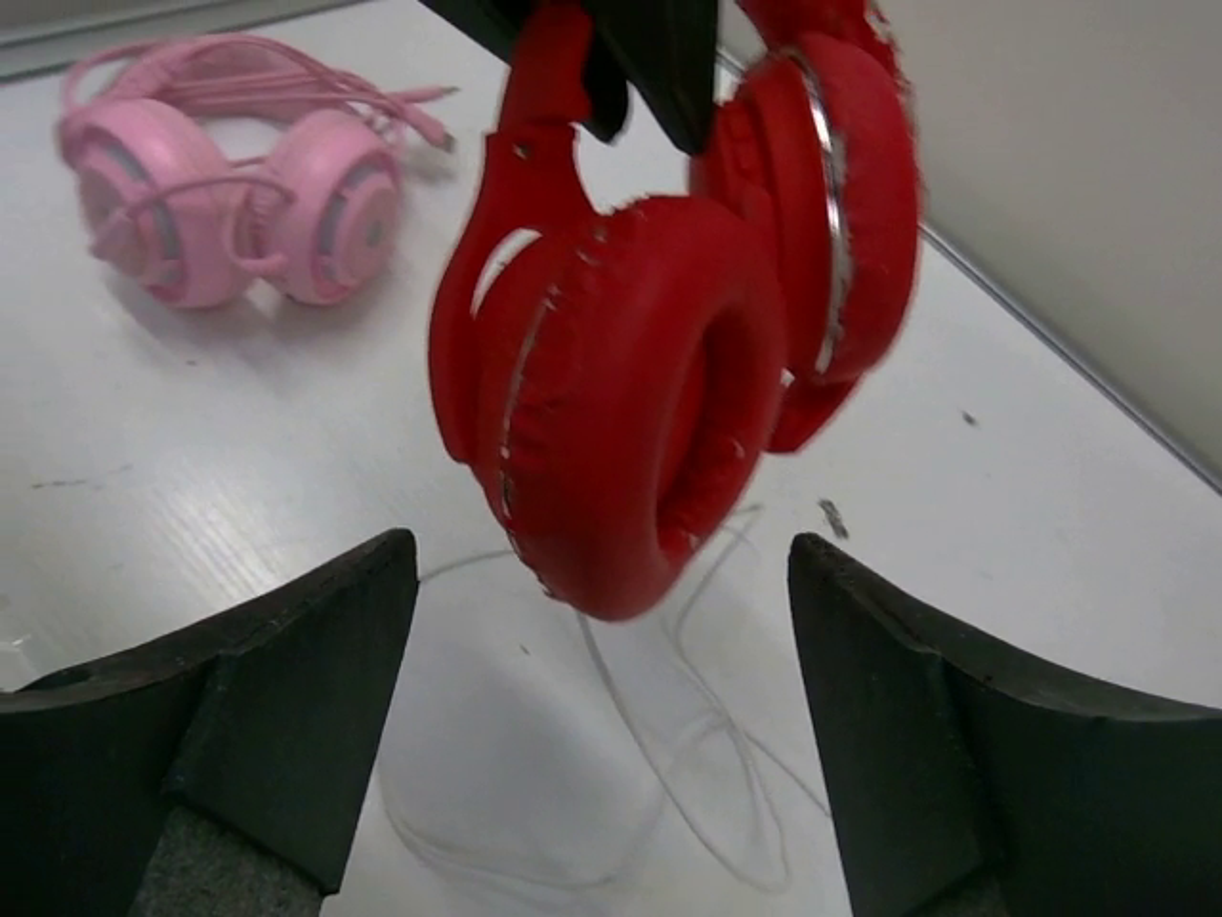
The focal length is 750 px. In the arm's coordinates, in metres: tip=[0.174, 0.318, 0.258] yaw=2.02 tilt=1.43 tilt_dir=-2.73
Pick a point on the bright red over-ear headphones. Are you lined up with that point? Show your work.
Bright red over-ear headphones: at (613, 396)
Spot straight below the gripper: (598, 549)
Gap right in the picture ≈ -0.006 m
Gap up in the picture ≈ 0.012 m
Picture right, in the arm's axes = (cos(yaw), sin(yaw)) = (cos(2.02), sin(2.02)) = (-0.434, 0.901)
Picture up, in the arm's axes = (-sin(yaw), cos(yaw)) = (-0.901, -0.434)
Move = gap right * picture right + gap up * picture up = -0.006 * (-0.434, 0.901) + 0.012 * (-0.901, -0.434) = (-0.008, -0.011) m
Target = tip + move = (0.174, 0.318) + (-0.008, -0.011) = (0.166, 0.307) m
Distance to move = sqrt((-0.008)^2 + (-0.011)^2) = 0.014 m
Lined up (within 0.02 m)? 0.014 < 0.02, so yes
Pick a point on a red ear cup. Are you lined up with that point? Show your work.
Red ear cup: at (631, 335)
Spot straight below the gripper: (598, 549)
Gap right in the picture ≈ -0.004 m
Gap up in the picture ≈ 0.021 m
Picture right, in the arm's axes = (cos(yaw), sin(yaw)) = (cos(2.02), sin(2.02)) = (-0.434, 0.901)
Picture up, in the arm's axes = (-sin(yaw), cos(yaw)) = (-0.901, -0.434)
Move = gap right * picture right + gap up * picture up = -0.004 * (-0.434, 0.901) + 0.021 * (-0.901, -0.434) = (-0.017, -0.013) m
Target = tip + move = (0.174, 0.318) + (-0.017, -0.013) = (0.157, 0.305) m
Distance to move = sqrt((-0.017)^2 + (-0.013)^2) = 0.021 m
Lined up (within 0.02 m)? 0.021 >= 0.02, so no
